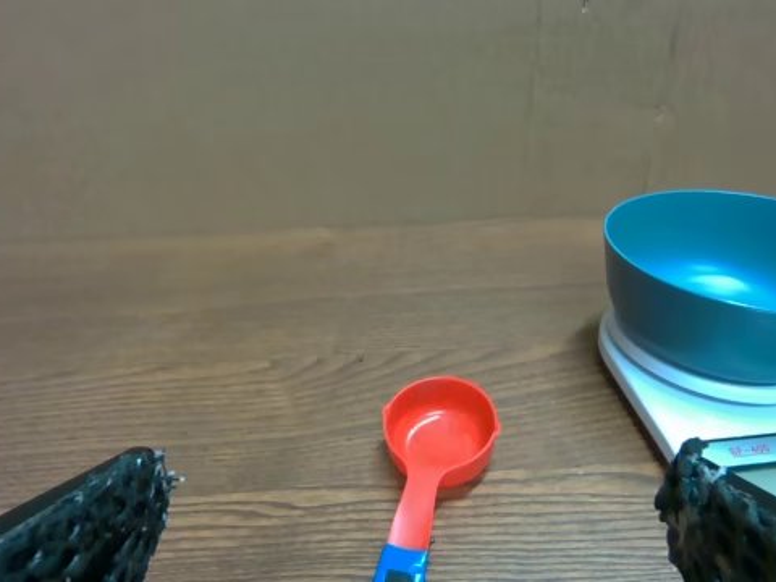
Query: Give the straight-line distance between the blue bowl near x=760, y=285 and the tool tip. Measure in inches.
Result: Close to 15.0 inches.
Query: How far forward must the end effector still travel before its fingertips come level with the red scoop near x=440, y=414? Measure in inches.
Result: 7.3 inches more.
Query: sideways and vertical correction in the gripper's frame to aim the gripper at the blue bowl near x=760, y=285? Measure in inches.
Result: Go 9.7 inches to the right and 3.6 inches down.
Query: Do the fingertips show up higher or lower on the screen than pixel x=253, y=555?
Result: The fingertips are higher in the camera image.
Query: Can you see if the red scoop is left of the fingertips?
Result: no
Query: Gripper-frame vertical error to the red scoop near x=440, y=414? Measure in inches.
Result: In the tool frame, the vertical correction needed to align with the red scoop near x=440, y=414 is 5.3 inches down.
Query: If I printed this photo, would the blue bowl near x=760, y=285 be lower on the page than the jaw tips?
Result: No.
